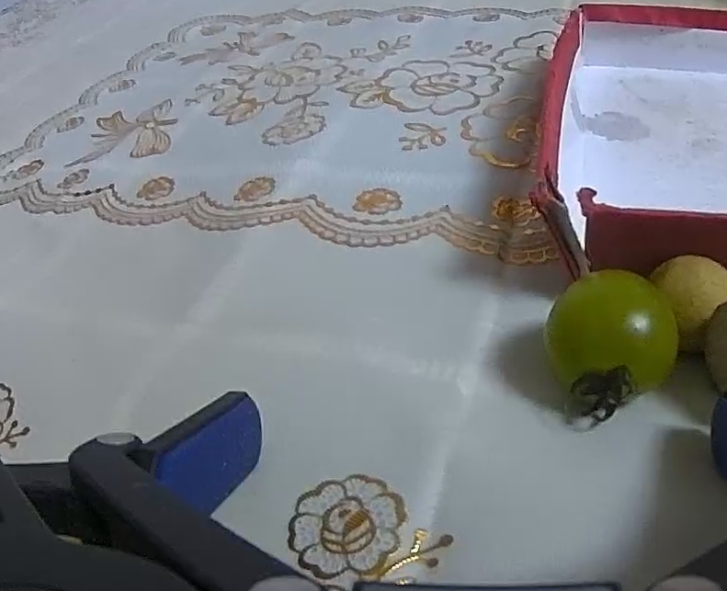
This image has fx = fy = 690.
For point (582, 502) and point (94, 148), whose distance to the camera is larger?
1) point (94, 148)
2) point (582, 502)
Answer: 1) point (94, 148)
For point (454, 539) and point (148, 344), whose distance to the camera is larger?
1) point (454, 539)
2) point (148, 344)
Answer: 2) point (148, 344)
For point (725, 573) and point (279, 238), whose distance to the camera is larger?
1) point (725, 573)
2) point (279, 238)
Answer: 2) point (279, 238)
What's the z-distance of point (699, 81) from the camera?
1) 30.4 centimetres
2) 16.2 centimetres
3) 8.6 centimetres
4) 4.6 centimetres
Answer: 1) 30.4 centimetres
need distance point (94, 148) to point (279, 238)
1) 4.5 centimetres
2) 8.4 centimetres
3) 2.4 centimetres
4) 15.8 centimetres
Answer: 4) 15.8 centimetres
